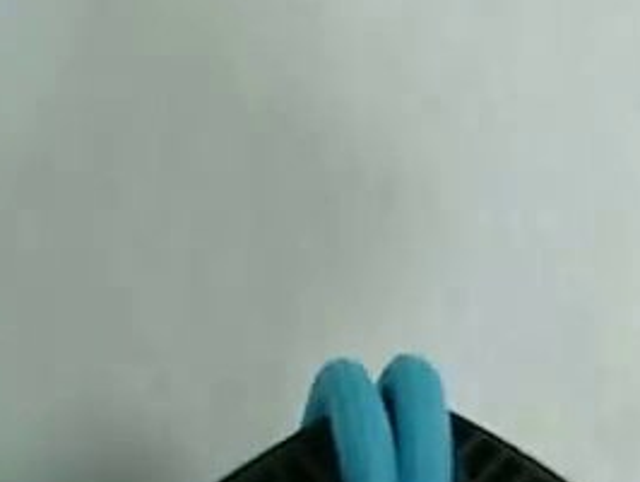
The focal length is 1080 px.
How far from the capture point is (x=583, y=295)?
0.198 m

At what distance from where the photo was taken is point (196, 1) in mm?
223

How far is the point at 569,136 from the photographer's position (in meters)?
0.206

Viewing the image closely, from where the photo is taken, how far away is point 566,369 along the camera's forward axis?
19.5 centimetres

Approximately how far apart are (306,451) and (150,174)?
10.5 centimetres

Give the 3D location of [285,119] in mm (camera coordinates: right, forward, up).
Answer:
(-7, 215, 24)

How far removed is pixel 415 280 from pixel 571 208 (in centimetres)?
3.3

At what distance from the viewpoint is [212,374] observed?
20.4 cm

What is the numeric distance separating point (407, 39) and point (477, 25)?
1.4cm

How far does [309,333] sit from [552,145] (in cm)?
5.9

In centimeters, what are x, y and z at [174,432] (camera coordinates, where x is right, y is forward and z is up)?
(-2.6, 20.3, -3.5)

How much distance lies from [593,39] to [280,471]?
126 mm

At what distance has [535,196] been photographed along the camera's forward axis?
0.670 feet

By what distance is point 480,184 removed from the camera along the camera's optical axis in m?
0.206

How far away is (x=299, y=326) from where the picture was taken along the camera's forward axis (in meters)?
0.204

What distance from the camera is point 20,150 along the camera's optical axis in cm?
22.1

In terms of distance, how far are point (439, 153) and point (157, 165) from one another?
0.054m

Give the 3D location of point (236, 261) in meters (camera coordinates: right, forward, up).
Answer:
(-0.016, 0.209, -0.004)
